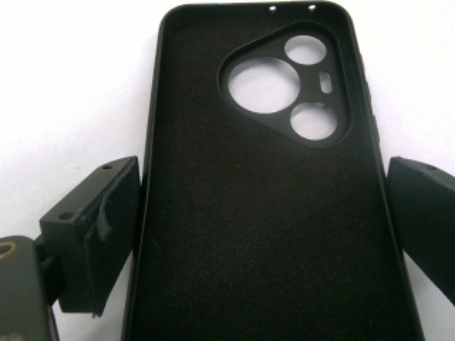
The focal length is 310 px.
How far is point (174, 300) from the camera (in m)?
0.076
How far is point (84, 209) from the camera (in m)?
0.062
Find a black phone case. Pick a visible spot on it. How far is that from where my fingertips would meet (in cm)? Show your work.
Where the fingertips would meet: at (257, 176), depth ≈ 11.2 cm
Black phone case: at (270, 262), depth ≈ 8.0 cm
Ahead = object depth - fingertip depth = 8.0 - 11.2 = -3.2 cm
Right of the fingertips ≈ 0.1 cm
Down from the fingertips ≈ 2.2 cm
Distance = √(ahead² + right² + down²) = √((-3.2)² + 0.1² + 2.2²) = 3.9 cm
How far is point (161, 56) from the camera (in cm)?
10.5
